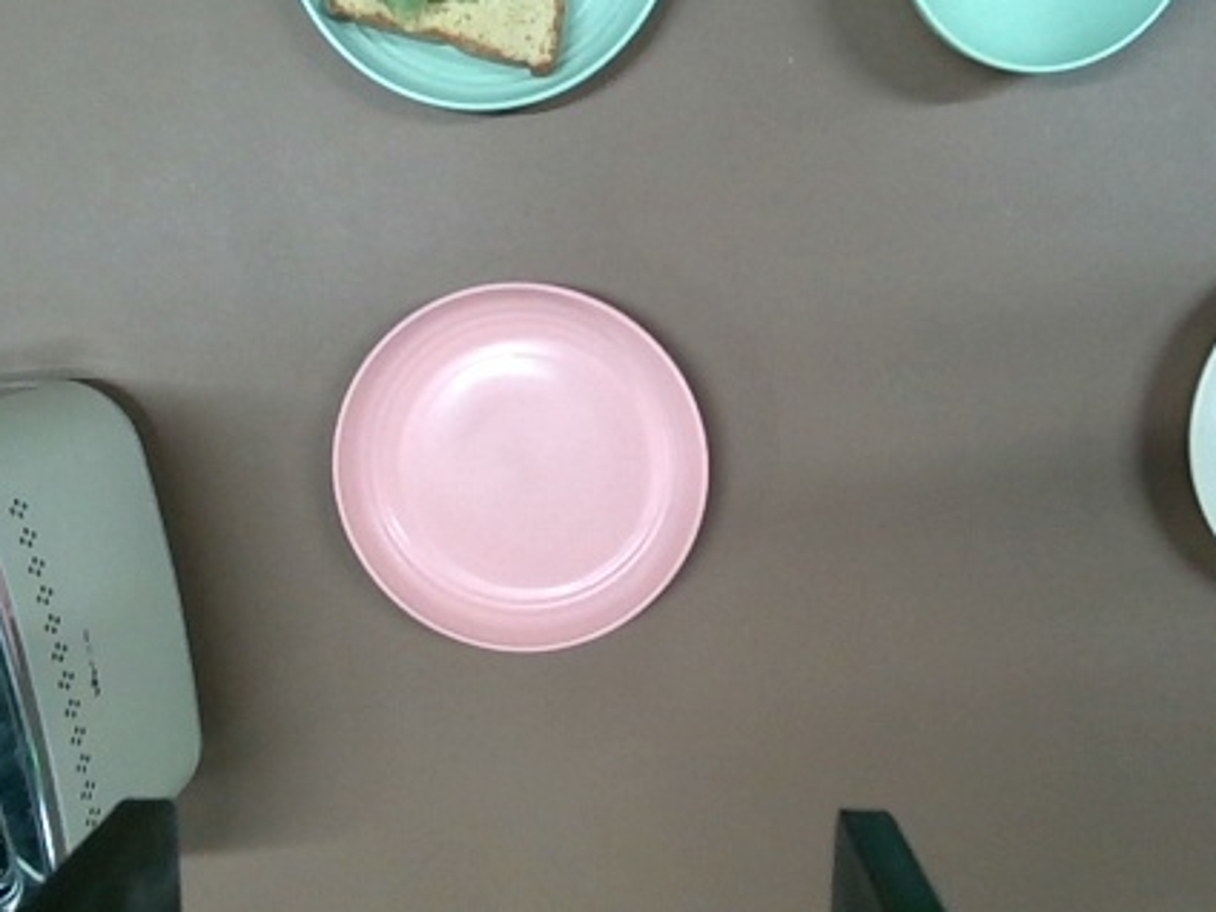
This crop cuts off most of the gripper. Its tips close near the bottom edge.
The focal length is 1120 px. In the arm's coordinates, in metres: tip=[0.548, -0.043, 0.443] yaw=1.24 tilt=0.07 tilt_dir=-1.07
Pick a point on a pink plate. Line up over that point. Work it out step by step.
Pink plate: at (520, 468)
Going straight down, the gripper lands at: (602, 446)
Gap right in the picture ≈ -0.044 m
Gap up in the picture ≈ -0.012 m
Picture right, in the arm's axes = (cos(yaw), sin(yaw)) = (cos(1.24), sin(1.24)) = (0.325, 0.946)
Picture up, in the arm's axes = (-sin(yaw), cos(yaw)) = (-0.946, 0.325)
Move = gap right × picture right + gap up × picture up = -0.044 × (0.325, 0.946) + (-0.012) × (-0.946, 0.325) = (-0.003, -0.046) m
Target = tip + move = (0.548, -0.043) + (-0.003, -0.046) = (0.545, -0.089) m
Length of the move = √((-0.003)² + (-0.046)²) = 0.046 m
Lined up before moving (within 0.02 m)? 0.046 ≥ 0.02, so no
